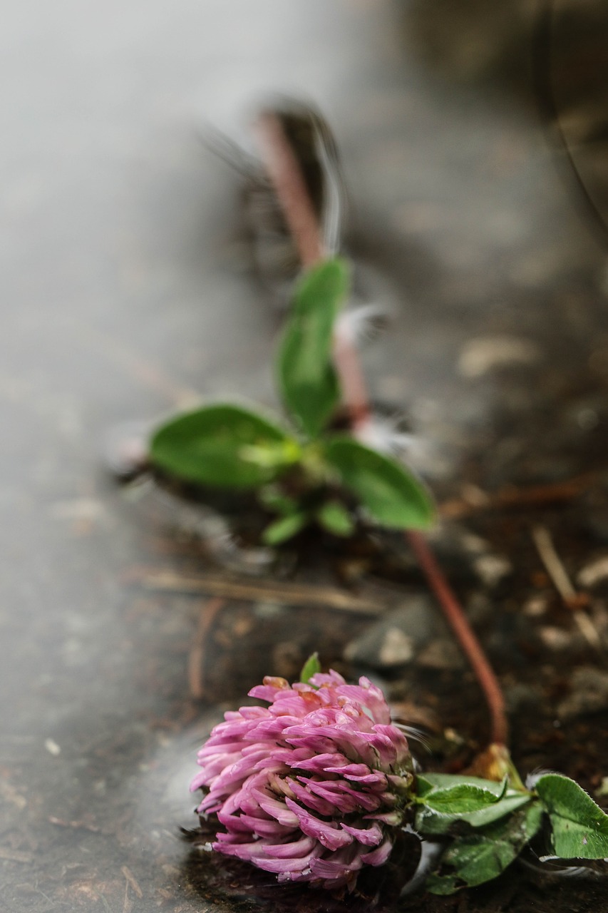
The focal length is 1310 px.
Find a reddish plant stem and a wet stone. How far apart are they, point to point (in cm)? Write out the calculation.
Reddish plant stem: pixel (361, 409), depth ≈ 20.2 cm
Wet stone: pixel (394, 636), depth ≈ 17.5 cm
Offset across the image ≈ 3.2 cm
Depth offset = 20.2 − 17.5 = 2.7 cm
Straight-line distance = √(offset across the image² + depth offset²) = √(3.2² + 2.7²) = 4.2 cm
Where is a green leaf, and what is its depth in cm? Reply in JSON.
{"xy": [312, 347], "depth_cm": 19.0}
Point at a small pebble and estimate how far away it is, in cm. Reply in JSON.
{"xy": [495, 354], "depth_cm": 20.8}
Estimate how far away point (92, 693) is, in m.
0.168
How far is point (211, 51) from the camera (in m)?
0.257
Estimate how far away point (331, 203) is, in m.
0.230
